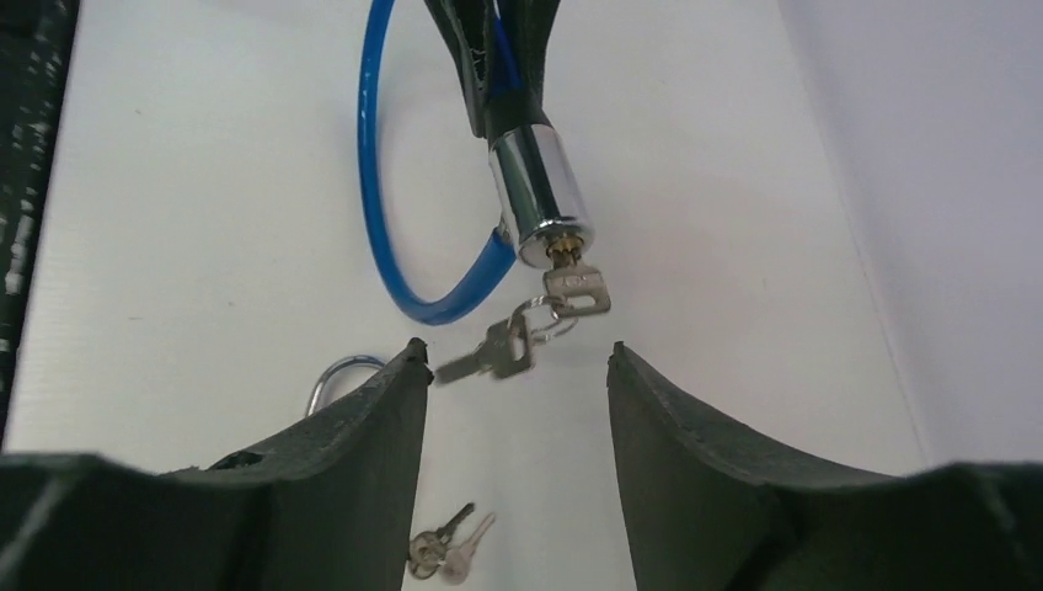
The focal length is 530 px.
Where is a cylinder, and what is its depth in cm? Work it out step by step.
Location: (545, 212)
Edges: (504, 208), (575, 182)
Apparent span = sqrt((575 - 504)**2 + (208 - 182)**2) = 76 px
Physical span ~ 2.3 cm
Distance from the camera = focal length * physical span / apparent span = 530 * 2.3 / 76 = 16.0 cm
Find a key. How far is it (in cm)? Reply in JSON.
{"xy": [461, 553], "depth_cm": 29.5}
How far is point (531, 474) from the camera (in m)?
0.332
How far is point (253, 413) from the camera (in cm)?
27.2
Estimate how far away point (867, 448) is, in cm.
49.0
